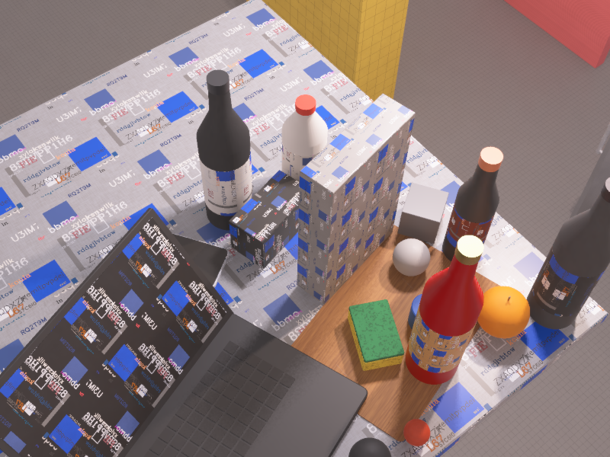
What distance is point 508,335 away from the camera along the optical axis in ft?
3.869

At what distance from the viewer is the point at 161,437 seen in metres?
1.108

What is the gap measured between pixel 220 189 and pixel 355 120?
0.256 meters

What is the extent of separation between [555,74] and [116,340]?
6.734 ft

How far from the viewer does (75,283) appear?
125.5cm

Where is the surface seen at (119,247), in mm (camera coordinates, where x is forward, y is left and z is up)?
(1072, 239, -25)

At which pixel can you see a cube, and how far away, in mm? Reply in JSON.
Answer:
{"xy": [422, 212], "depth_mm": 1265}

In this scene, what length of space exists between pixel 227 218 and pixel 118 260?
0.254 m

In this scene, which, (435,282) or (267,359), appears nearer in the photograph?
(435,282)

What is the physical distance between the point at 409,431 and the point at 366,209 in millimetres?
304

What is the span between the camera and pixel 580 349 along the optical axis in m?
2.155

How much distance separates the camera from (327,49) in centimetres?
244.2

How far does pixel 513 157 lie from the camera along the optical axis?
8.236 feet

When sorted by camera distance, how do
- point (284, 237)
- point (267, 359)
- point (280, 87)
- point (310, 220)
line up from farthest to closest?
point (280, 87) > point (284, 237) > point (267, 359) > point (310, 220)

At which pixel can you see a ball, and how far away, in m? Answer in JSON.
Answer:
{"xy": [416, 432], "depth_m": 1.097}

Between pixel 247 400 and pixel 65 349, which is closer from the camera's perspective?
pixel 65 349

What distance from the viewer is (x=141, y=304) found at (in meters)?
1.100

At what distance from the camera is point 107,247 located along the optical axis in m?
1.292

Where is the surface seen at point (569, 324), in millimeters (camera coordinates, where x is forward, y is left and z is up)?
(1228, -391, -141)
